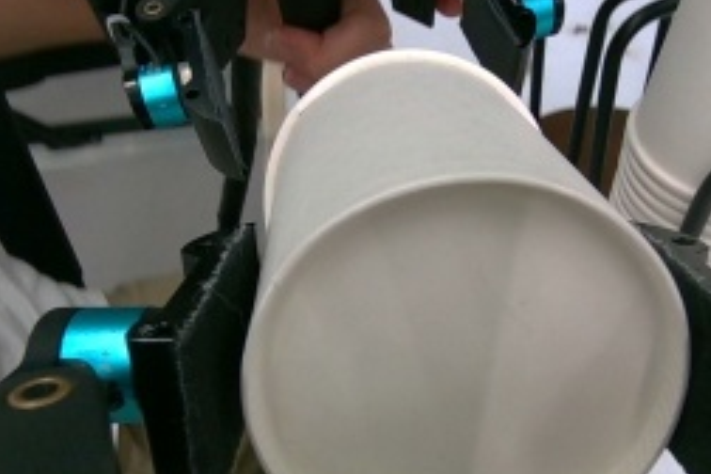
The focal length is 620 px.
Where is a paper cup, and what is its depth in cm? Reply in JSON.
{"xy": [466, 351], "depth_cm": 8.1}
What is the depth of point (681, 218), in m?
0.195
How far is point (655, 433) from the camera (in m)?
0.087
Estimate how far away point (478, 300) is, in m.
0.078
